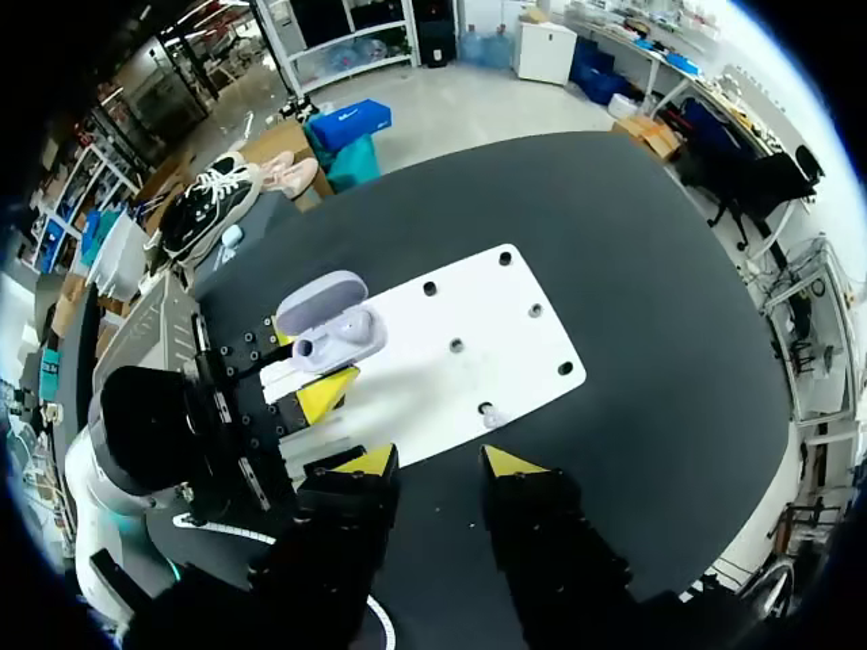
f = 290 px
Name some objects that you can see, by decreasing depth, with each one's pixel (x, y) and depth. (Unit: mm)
blue box: [343, 126]; 897 mm
cardboard box: [287, 134]; 773 mm
pink shoe: [293, 182]; 624 mm
white plate with holes: [476, 343]; 253 mm

